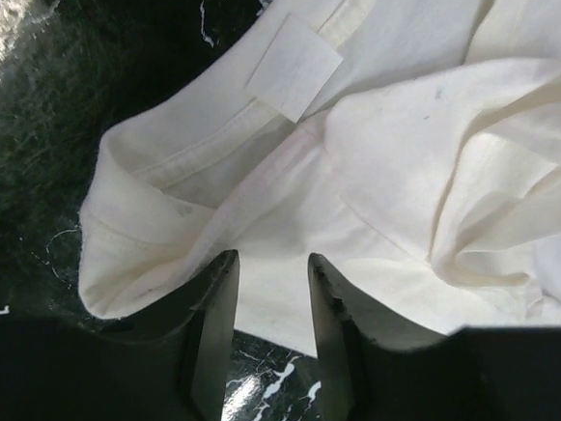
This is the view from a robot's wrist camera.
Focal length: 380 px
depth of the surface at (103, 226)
12.5 centimetres
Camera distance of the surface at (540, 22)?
17.5 centimetres
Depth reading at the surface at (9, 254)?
13.4 centimetres
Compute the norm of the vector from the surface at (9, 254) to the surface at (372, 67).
15.6 centimetres
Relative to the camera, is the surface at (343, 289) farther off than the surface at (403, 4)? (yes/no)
No
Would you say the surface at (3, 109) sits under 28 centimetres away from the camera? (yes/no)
Yes
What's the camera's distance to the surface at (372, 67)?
15.3 centimetres
